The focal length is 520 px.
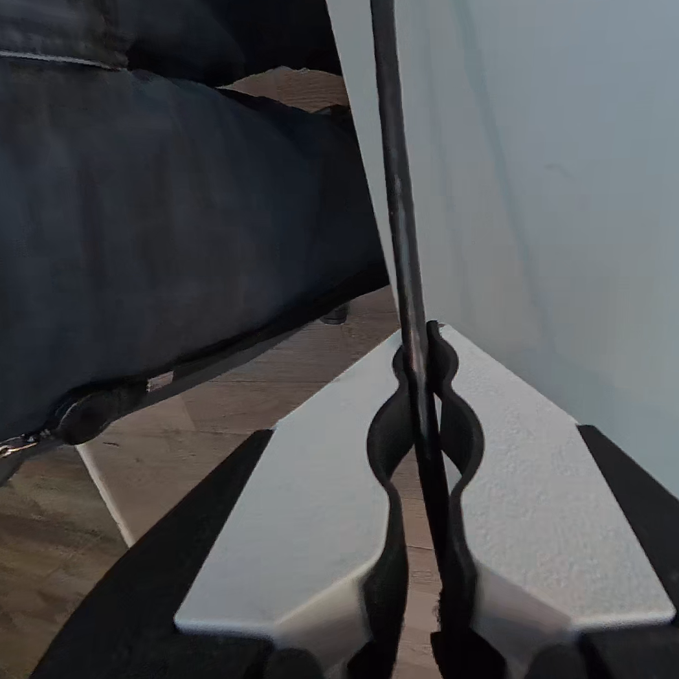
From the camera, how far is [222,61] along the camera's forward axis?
1.147 ft

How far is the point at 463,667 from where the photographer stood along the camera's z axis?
9.3cm

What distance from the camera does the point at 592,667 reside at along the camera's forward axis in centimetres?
5.3

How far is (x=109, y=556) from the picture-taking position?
90.15 inches

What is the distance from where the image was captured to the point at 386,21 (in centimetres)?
14.1

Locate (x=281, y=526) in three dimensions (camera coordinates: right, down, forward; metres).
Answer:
(-0.008, 0.028, 0.078)

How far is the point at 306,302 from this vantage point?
0.396m

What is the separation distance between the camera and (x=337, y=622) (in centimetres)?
6.6

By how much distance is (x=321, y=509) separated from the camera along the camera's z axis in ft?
0.262

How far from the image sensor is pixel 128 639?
0.216ft

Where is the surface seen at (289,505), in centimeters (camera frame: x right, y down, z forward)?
(-0.7, 2.6, 8.1)

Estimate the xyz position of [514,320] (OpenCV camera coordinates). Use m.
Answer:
(0.073, -0.007, 0.205)
